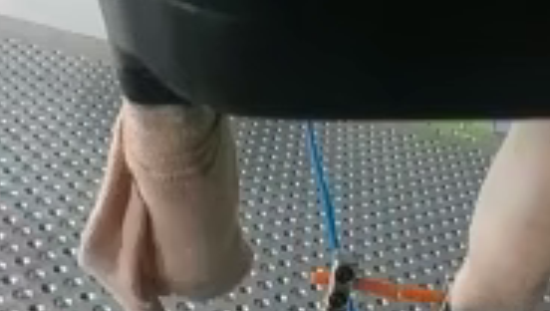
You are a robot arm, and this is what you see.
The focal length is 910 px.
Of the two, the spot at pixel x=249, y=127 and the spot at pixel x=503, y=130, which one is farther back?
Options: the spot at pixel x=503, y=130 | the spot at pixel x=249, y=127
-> the spot at pixel x=503, y=130
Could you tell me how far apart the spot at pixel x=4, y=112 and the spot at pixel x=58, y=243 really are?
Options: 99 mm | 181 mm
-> 181 mm
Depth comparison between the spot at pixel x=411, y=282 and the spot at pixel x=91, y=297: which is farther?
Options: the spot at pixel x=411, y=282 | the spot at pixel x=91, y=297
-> the spot at pixel x=411, y=282
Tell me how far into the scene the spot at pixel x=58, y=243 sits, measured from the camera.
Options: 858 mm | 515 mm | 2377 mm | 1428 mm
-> 515 mm
